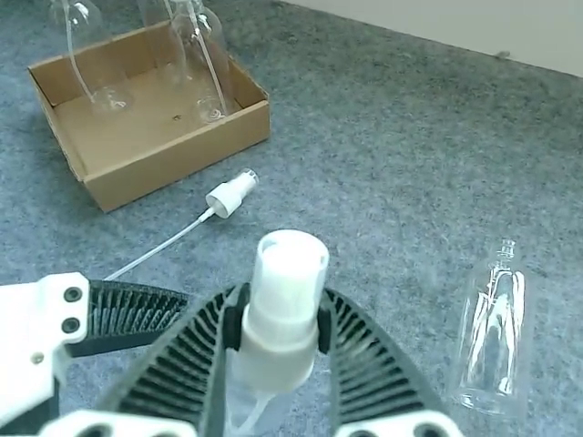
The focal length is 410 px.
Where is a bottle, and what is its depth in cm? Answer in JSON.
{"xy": [102, 77], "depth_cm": 36.8}
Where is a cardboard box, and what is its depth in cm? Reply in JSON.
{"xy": [177, 146], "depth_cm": 30.4}
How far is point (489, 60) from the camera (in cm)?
42.2
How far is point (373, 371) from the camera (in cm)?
9.1
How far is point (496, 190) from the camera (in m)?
0.336
